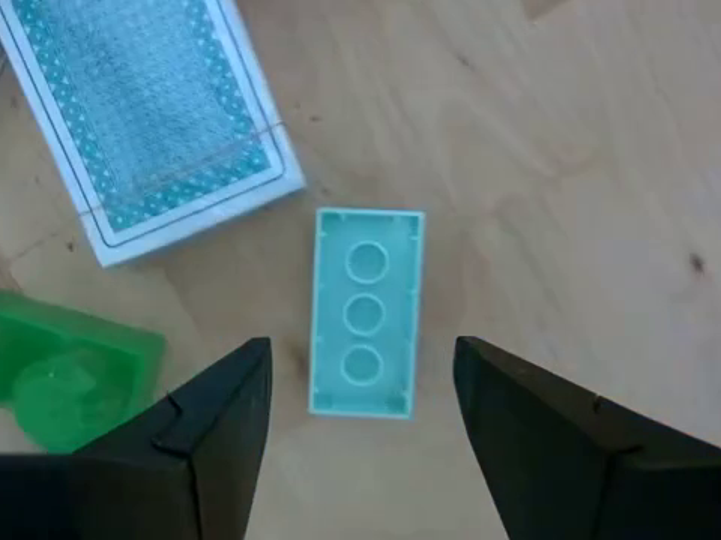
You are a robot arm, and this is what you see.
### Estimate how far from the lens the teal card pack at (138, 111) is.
13.2 cm.

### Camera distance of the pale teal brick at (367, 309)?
13.9 cm.

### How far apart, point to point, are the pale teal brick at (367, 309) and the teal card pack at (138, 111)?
8.6 cm.

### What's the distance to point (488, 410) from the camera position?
9.0 cm.

